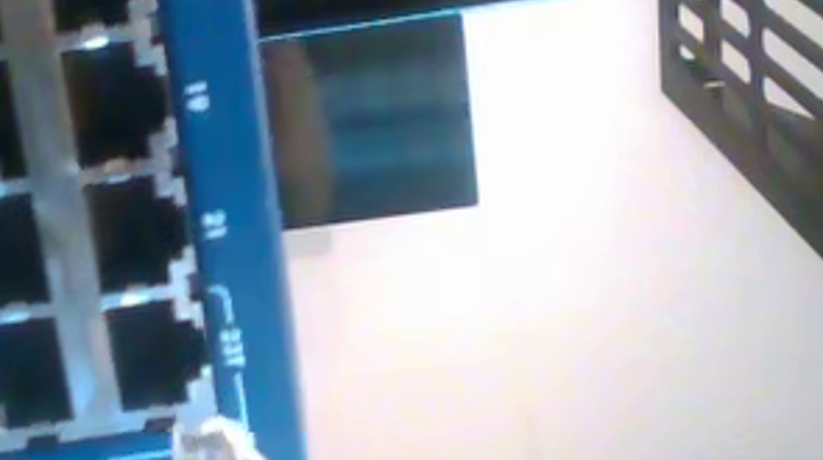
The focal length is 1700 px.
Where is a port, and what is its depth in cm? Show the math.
Pixel: (140, 227)
Opposite edges: (131, 181), (149, 283)
Size in pixels = √((149 - 131)² + (283 - 181)²) = 104 px
Real size ≈ 1.1 cm
Depth = focal length × real size / size in pixels = 1700 × 1.1 / 104 = 18.0 cm
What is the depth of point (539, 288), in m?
3.228
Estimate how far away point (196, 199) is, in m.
0.175
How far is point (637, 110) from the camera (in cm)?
306.0
